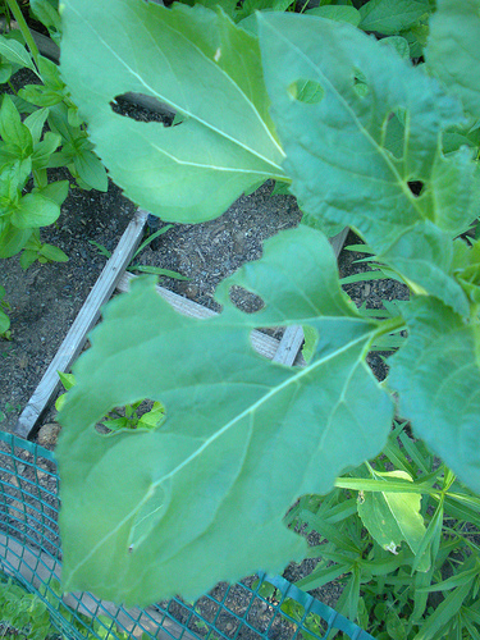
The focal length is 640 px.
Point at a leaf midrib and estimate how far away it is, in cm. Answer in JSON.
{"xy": [214, 438], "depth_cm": 43.1}
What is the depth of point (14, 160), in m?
0.814
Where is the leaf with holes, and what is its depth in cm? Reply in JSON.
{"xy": [213, 430], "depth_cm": 43.2}
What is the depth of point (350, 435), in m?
0.419
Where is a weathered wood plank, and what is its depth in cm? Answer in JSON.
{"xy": [81, 325], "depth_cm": 102.4}
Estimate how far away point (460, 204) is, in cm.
44.4
